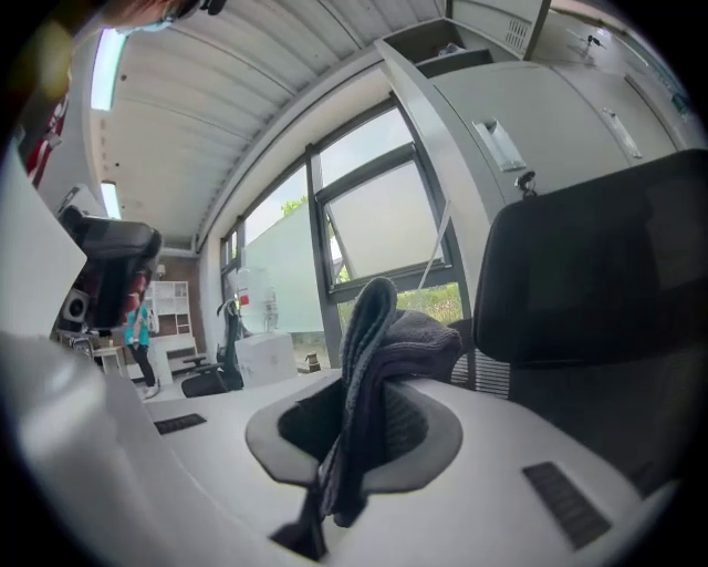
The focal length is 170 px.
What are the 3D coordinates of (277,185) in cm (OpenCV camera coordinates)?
(-98.9, -123.1, 175.0)

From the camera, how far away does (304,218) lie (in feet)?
4.873

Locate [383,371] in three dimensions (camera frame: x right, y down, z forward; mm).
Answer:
(14, 48, 88)

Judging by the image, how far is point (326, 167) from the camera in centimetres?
139.7

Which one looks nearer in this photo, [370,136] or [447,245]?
[447,245]

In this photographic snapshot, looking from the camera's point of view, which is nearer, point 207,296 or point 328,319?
point 328,319

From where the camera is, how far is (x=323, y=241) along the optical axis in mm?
1312

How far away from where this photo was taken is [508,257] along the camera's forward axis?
11.0 centimetres

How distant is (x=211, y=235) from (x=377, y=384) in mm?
3892

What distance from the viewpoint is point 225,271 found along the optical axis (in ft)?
8.696

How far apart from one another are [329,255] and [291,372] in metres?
0.913

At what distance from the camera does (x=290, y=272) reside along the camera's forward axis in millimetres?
1608

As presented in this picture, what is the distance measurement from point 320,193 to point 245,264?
1.722 m

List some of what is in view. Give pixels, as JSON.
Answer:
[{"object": "black back panel", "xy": [596, 265]}, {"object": "cloth", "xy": [408, 339]}]

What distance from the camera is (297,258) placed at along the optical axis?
154.6 cm

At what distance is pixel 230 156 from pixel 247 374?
243.7 centimetres

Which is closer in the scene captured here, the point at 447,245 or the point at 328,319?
the point at 447,245

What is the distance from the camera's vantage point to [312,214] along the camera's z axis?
4.348 feet
